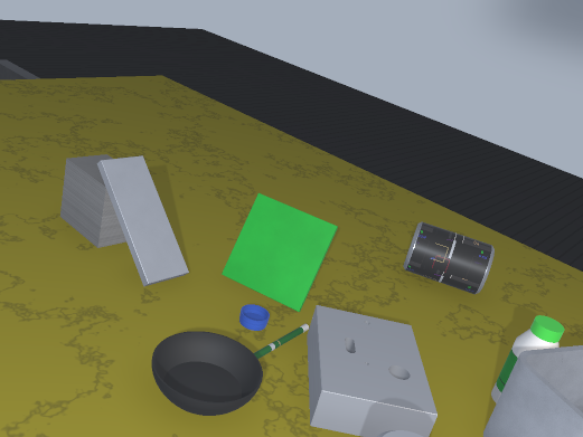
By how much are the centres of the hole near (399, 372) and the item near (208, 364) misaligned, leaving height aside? 18.9 cm.
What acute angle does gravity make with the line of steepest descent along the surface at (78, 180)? 0°.
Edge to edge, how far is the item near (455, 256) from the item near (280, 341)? 23.5 cm.
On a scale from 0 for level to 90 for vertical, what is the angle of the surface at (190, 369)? 0°.
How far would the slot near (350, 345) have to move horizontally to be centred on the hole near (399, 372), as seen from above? 5.6 cm.
